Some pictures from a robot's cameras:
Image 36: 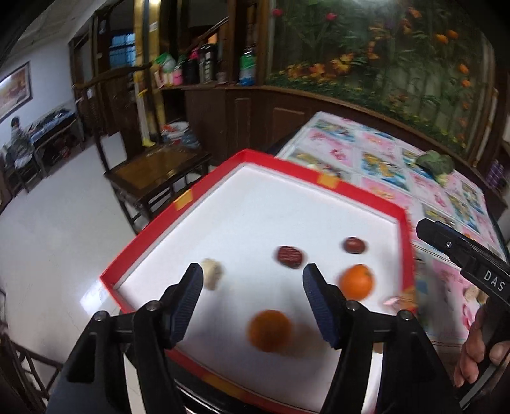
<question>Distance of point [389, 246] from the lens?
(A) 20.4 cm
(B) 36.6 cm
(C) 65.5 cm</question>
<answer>(A) 20.4 cm</answer>
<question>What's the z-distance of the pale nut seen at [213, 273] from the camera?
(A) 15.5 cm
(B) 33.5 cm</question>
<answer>(A) 15.5 cm</answer>
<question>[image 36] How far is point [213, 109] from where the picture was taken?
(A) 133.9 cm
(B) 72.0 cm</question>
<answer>(A) 133.9 cm</answer>
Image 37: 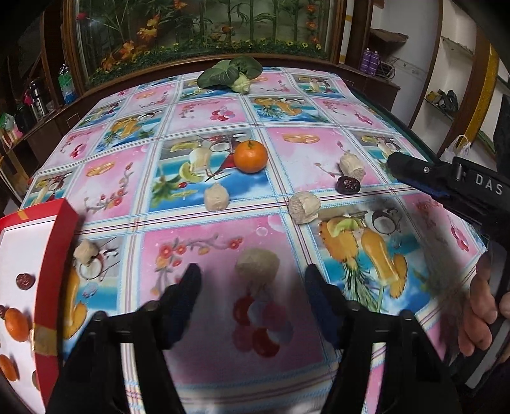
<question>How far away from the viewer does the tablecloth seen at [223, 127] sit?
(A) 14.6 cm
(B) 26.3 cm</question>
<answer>(B) 26.3 cm</answer>
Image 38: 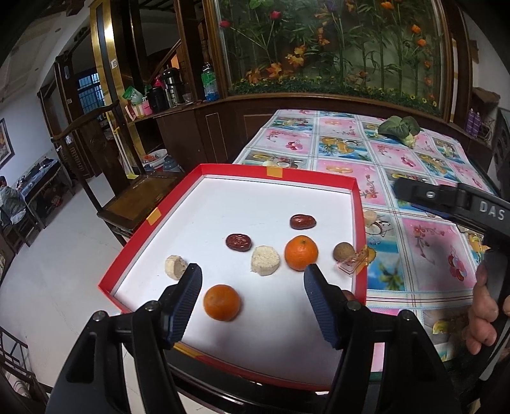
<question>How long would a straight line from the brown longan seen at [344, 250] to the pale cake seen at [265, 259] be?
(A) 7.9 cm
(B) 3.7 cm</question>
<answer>(A) 7.9 cm</answer>
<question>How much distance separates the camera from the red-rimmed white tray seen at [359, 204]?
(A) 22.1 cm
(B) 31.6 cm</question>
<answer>(A) 22.1 cm</answer>
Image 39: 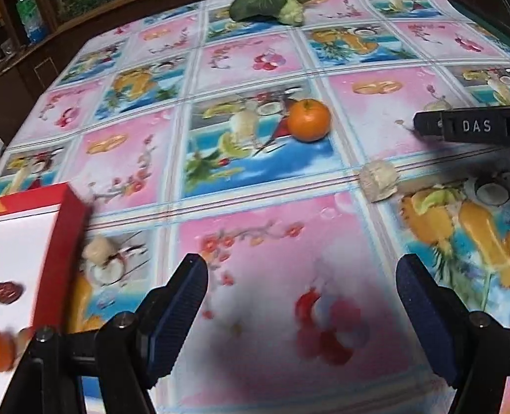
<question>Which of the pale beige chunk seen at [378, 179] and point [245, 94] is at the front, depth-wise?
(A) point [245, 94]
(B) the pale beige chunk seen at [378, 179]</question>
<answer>(B) the pale beige chunk seen at [378, 179]</answer>
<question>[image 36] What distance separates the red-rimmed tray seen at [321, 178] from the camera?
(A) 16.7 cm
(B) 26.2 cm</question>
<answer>(B) 26.2 cm</answer>
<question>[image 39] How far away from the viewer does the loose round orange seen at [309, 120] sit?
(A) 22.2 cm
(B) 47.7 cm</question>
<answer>(A) 22.2 cm</answer>
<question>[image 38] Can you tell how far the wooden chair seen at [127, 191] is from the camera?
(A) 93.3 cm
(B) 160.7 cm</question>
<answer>(A) 93.3 cm</answer>
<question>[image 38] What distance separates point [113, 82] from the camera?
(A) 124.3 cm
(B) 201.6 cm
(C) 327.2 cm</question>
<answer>(A) 124.3 cm</answer>
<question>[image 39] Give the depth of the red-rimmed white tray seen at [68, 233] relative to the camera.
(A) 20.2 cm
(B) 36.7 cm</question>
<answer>(A) 20.2 cm</answer>
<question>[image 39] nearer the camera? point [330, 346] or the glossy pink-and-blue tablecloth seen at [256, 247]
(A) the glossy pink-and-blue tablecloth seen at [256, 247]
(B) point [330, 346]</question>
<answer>(B) point [330, 346]</answer>
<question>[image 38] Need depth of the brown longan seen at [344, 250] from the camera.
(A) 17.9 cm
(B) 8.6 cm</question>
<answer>(A) 17.9 cm</answer>
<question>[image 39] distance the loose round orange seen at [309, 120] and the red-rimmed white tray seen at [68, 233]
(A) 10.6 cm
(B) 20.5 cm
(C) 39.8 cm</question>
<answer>(B) 20.5 cm</answer>
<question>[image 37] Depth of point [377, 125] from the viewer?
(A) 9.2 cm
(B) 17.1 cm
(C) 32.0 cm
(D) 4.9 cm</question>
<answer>(C) 32.0 cm</answer>
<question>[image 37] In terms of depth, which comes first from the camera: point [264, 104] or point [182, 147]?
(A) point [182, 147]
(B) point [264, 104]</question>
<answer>(A) point [182, 147]</answer>
